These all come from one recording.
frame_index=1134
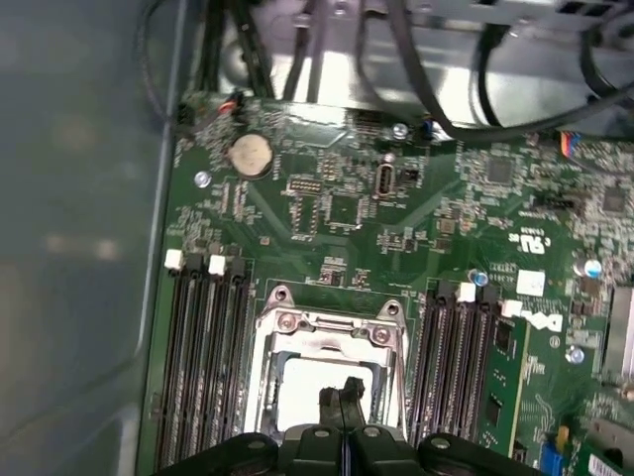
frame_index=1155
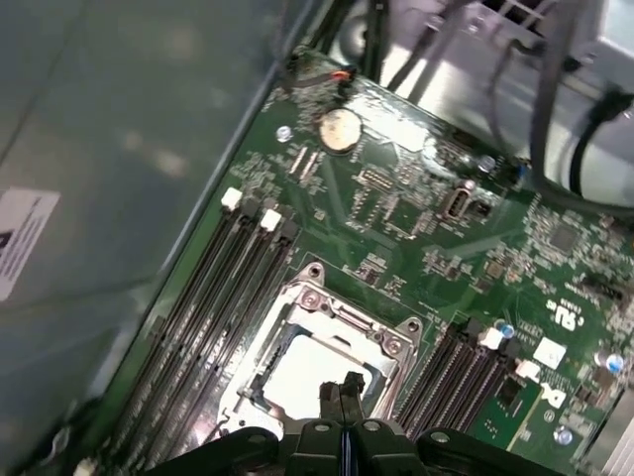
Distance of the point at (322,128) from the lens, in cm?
19.0
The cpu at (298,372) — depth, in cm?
19.0
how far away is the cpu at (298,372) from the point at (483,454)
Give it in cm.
10.5
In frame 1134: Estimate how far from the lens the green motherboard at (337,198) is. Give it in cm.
19.7
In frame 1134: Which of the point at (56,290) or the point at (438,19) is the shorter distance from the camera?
point at (56,290)
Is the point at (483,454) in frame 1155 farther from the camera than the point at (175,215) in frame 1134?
no
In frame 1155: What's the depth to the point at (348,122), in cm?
18.9
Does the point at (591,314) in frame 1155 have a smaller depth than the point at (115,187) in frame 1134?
no
